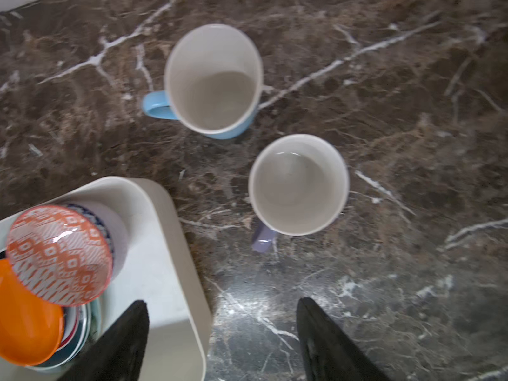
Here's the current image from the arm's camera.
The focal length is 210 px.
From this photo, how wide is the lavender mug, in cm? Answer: It measures about 8.9 cm.
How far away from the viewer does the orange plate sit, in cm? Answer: Depth: 31.8 cm.
